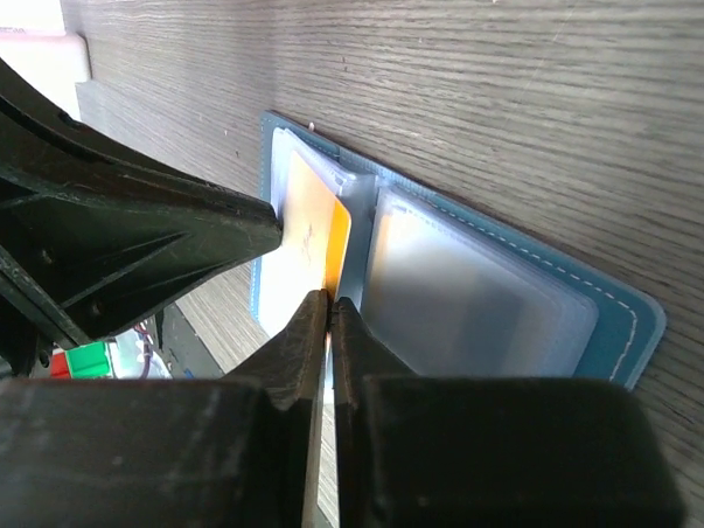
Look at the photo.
gripper lateral delta to the card holder located at (x=629, y=320)	right 59 mm
the card holder located at (x=629, y=320) z distance from camera	87 mm
